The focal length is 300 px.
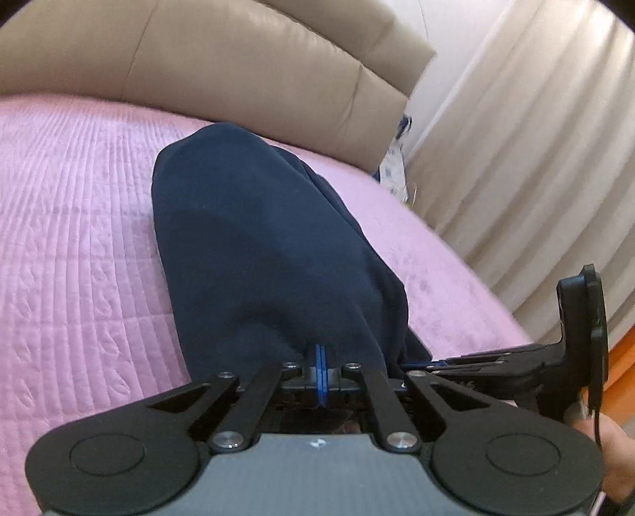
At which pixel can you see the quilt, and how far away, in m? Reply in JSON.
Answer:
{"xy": [76, 246], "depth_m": 0.192}

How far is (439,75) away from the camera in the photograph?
1.186 metres

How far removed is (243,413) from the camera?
2.78 inches

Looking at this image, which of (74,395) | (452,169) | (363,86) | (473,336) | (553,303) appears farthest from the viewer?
(452,169)

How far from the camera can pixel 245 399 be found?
0.259 ft

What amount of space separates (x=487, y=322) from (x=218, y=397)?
64.2 centimetres

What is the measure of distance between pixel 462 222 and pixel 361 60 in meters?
0.894

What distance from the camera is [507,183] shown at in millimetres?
1100

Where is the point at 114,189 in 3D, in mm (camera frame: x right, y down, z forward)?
(-228, -106, 268)

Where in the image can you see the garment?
[254, 254]

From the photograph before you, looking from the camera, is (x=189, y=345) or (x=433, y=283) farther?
(x=433, y=283)

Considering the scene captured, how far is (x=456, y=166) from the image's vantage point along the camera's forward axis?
51.43 inches

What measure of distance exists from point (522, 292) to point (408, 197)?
0.811 metres

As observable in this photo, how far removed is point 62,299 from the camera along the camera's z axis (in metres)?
0.158

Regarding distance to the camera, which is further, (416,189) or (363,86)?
(416,189)

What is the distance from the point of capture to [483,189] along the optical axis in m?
1.203

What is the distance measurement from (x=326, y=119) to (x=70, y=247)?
805mm

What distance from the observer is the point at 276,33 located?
537 millimetres

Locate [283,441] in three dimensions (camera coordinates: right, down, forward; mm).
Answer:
(-8, 36, 61)
